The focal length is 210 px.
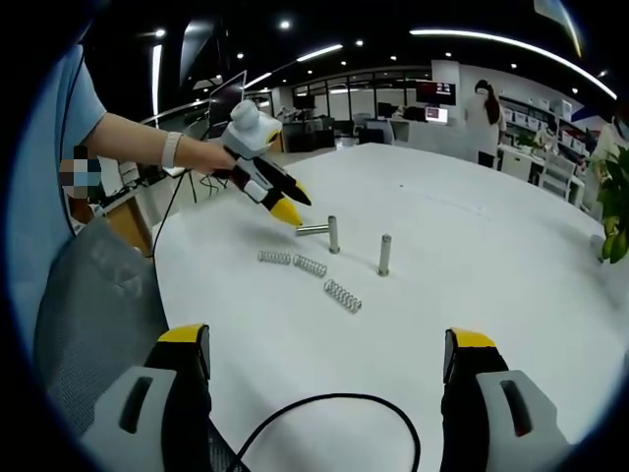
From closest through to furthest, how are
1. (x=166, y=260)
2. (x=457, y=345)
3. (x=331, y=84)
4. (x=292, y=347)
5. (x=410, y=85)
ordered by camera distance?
(x=457, y=345), (x=292, y=347), (x=166, y=260), (x=410, y=85), (x=331, y=84)

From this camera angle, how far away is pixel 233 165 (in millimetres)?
264

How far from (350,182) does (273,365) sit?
0.503 m

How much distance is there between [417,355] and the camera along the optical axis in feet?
0.549

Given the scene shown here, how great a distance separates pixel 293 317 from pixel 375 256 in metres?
0.149

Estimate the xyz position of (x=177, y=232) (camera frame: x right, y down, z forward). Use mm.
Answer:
(-363, -19, 426)

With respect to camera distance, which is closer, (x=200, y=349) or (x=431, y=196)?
(x=200, y=349)

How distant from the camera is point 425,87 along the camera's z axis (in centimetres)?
221.2

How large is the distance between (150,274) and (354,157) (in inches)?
32.08

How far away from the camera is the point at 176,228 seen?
443mm

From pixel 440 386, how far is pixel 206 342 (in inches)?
7.62

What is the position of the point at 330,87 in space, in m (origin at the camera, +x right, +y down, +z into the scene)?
(0.202, -4.369, 4.788)

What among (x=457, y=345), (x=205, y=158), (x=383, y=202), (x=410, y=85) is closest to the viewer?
(x=457, y=345)

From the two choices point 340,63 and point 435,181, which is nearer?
point 435,181

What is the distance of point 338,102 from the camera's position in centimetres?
500.0

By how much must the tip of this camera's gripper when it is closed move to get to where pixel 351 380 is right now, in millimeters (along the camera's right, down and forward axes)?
(21, 66, 32)

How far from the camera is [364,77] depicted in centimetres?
442.9

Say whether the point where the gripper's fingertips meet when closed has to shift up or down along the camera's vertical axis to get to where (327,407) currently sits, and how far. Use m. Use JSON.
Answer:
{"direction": "down", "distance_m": 0.082}

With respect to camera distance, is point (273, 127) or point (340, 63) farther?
point (340, 63)

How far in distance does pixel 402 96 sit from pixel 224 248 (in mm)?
6090

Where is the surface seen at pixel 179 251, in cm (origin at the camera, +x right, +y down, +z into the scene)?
(-29.7, 2.3, 35.5)

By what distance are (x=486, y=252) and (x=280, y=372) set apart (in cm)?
35.2

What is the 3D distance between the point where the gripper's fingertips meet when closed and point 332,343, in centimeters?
8.0

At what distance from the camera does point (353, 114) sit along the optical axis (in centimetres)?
504.5

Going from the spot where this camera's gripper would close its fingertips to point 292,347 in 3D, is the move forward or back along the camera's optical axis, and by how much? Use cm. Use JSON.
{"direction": "forward", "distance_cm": 6.6}

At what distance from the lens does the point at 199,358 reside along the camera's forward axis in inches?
2.73

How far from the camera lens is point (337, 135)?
508.6cm
